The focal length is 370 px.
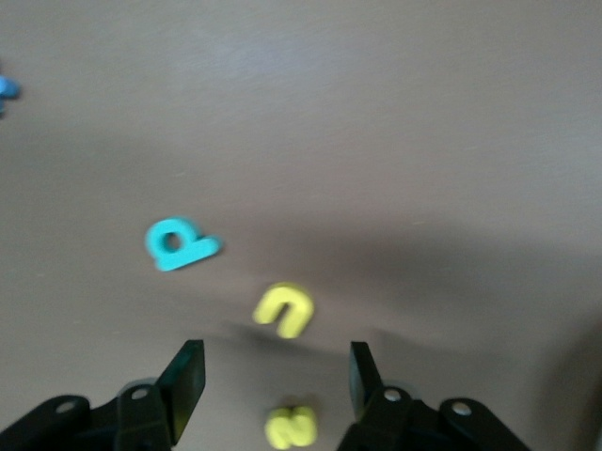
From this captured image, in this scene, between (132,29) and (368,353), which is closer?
(368,353)

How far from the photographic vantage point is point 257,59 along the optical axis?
6.54 inches

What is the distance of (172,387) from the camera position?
118 millimetres

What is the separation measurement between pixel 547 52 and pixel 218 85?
0.146 m

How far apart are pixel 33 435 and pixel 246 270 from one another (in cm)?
10.6

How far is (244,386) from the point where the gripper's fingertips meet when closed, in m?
0.047

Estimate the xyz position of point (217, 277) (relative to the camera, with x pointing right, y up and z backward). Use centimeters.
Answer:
(-4.4, -2.6, -18.6)

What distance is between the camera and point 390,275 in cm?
17.9

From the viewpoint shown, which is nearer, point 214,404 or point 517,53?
point 517,53

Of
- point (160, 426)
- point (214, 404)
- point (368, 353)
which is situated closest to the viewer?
point (160, 426)

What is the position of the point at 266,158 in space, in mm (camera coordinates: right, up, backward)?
(-17, 33, -174)

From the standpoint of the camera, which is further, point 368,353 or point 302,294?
point 302,294

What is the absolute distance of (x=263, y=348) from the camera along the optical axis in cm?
19.1

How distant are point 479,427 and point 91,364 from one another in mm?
197

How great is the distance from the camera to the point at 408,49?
16.0cm

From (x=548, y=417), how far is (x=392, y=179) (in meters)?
0.146

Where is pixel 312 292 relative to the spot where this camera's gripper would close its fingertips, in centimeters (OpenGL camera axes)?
(1.6, 2.7, -2.0)

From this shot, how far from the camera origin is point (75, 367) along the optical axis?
0.203 metres

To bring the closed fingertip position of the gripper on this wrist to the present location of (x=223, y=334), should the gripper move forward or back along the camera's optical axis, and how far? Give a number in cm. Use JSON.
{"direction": "forward", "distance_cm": 2.8}

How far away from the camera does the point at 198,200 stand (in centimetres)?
18.0

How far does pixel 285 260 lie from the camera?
0.182 meters

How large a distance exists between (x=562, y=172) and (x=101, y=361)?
25.3 cm

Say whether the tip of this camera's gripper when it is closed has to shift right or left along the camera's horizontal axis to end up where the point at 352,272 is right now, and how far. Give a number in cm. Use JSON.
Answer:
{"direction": "right", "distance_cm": 3.5}

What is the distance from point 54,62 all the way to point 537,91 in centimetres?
22.4

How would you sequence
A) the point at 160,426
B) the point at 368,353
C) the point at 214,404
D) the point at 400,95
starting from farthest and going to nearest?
the point at 214,404 > the point at 400,95 > the point at 368,353 > the point at 160,426

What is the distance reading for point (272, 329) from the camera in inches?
7.44

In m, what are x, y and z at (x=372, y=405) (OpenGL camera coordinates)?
(0.021, -0.053, -0.108)
